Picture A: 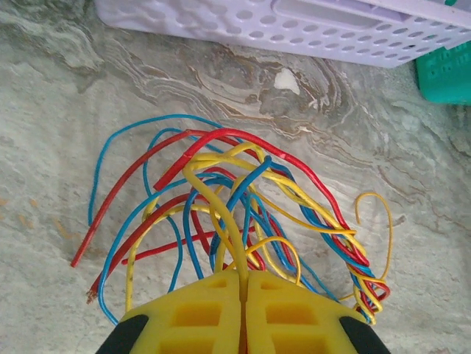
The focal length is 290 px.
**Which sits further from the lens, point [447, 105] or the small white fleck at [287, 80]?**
Point [447, 105]

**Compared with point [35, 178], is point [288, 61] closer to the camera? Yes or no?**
No

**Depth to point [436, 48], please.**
21.2 centimeters

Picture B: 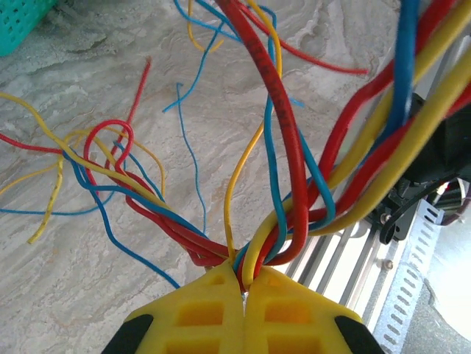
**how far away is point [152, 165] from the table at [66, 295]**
12.7 centimeters

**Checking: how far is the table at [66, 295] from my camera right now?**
22.9 centimeters

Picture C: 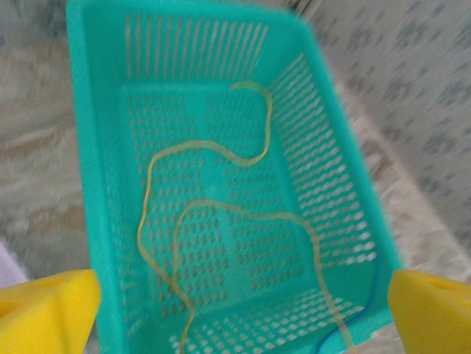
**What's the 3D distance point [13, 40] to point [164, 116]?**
18.0 centimeters

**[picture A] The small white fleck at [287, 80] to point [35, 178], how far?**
16.9 centimeters

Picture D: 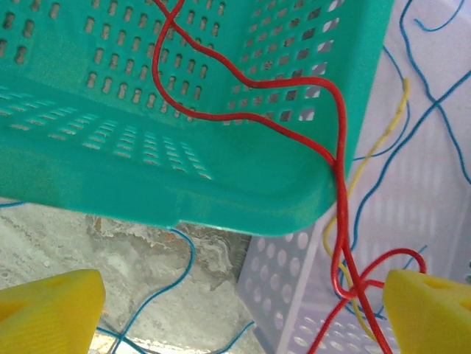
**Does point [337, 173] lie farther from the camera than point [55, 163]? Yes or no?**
Yes

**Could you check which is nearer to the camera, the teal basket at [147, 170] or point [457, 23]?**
The teal basket at [147, 170]

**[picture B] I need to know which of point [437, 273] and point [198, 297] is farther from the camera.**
Point [437, 273]

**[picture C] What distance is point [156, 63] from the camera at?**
34.0 centimeters

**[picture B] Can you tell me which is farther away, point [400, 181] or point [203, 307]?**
Point [400, 181]

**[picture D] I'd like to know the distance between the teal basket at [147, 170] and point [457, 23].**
34.0 centimeters

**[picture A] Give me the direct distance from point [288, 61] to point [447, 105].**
18.6 centimeters

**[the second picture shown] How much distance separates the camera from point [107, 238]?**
24.7 centimeters

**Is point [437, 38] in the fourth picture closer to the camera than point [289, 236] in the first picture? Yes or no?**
No

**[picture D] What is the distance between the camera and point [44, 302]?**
7.0 centimeters

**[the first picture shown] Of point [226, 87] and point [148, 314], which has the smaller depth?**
Point [148, 314]

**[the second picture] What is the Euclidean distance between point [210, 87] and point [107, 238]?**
18.1 centimeters

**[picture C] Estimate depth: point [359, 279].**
29.6 centimeters

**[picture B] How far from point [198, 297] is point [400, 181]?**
33.8 centimeters

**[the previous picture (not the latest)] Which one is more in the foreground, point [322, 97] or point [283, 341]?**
Point [283, 341]

